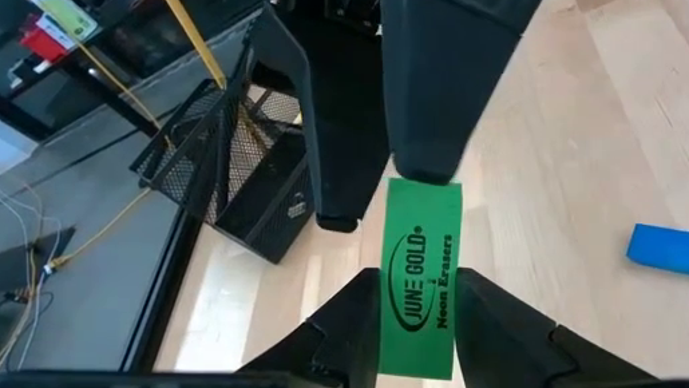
point column 110, row 138 depth from viewpoint - 3.66 metres.
camera range to point column 369, row 230 - 0.32 metres.
depth to point column 70, row 181 - 3.63 metres.
point column 435, row 127 camera depth - 0.09 metres.
